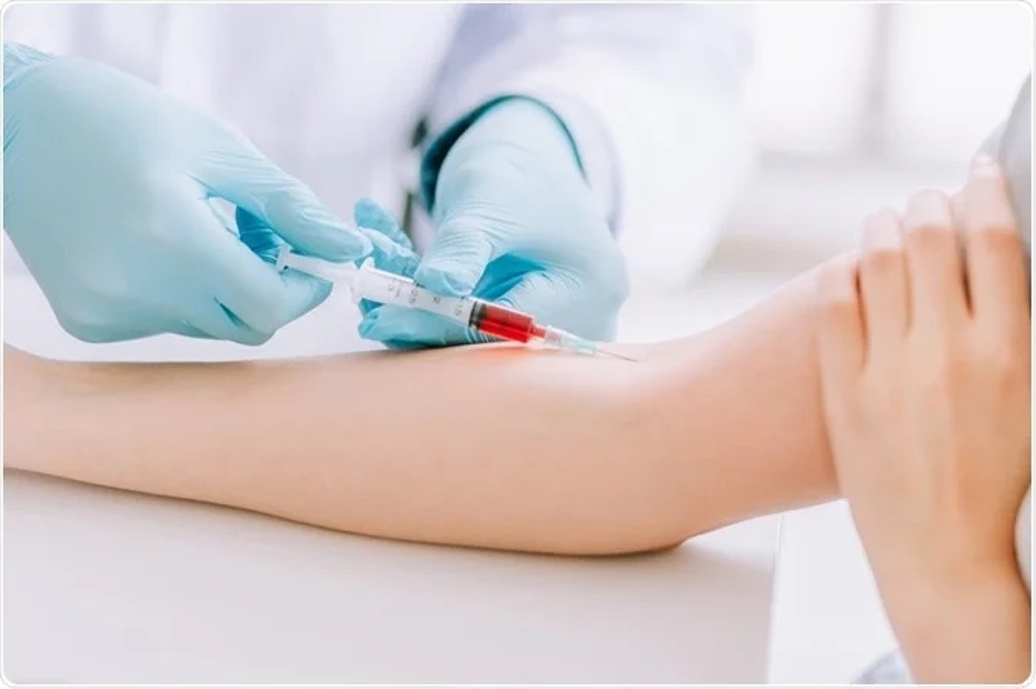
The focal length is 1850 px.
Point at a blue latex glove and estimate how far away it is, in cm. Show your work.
Pixel: (514, 231)
Edge pixels: (484, 339), (545, 108)
Size in the image = √((545 - 484)² + (339 - 108)²) = 239 px
Physical size ≈ 9.6 cm
Depth = focal length × physical size / size in the image = 1850 × 9.6 / 239 = 74.3 cm
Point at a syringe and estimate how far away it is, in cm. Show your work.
Pixel: (437, 305)
Edge pixels: (277, 256), (625, 357)
Size in the image = √((625 - 277)² + (357 - 256)²) = 362 px
Physical size ≈ 12.9 cm
Depth = focal length × physical size / size in the image = 1850 × 12.9 / 362 = 65.9 cm
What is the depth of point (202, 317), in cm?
67.5
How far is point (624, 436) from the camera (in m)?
0.612
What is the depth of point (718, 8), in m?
0.915
